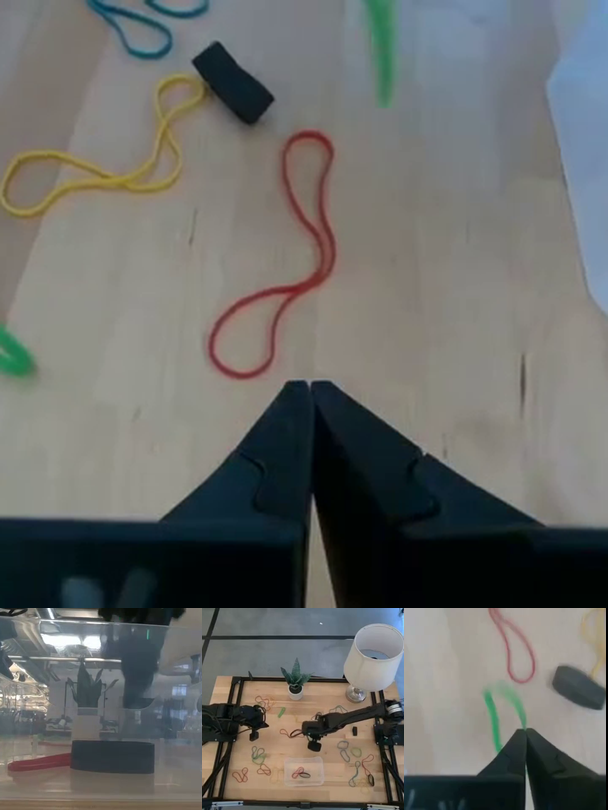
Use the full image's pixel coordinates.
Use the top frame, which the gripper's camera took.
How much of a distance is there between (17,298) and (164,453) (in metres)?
0.099

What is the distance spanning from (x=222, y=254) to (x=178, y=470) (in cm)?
10.4

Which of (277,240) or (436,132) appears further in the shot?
(436,132)

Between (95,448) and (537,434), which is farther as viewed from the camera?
(537,434)

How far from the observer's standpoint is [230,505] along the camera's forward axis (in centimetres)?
5.9

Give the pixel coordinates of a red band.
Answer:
[328, 254]

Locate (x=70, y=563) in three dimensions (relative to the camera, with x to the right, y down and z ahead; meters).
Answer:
(-0.015, 0.017, 0.034)

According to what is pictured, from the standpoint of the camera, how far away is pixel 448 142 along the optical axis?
322 mm

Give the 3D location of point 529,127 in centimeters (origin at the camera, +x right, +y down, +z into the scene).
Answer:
(13.1, -10.4, 33.8)

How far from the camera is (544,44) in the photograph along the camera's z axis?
0.374 m

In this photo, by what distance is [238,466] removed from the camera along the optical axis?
69 millimetres

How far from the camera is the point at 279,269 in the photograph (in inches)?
10.52

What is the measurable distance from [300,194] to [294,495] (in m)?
0.240

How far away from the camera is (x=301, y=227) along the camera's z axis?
0.280 meters

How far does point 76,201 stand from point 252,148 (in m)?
0.098

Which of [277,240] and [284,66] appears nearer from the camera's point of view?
[277,240]

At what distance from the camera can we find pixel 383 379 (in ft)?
0.826

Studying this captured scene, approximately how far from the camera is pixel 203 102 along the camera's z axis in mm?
306
